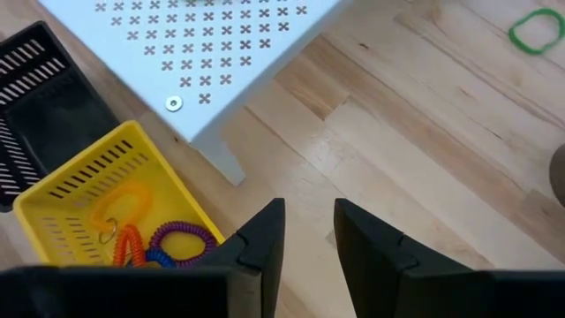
(1) The orange coil @ (x=128, y=235) never gets reached by a sideways scan starting at the image centre if the scan goes which way, right or left? Return JSON.
Solution: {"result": "right"}
(2) Suppose the left side of the image were blacked out. Would the part of the yellow basket @ (x=54, y=207) be hidden? Return JSON.
Solution: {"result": "yes"}
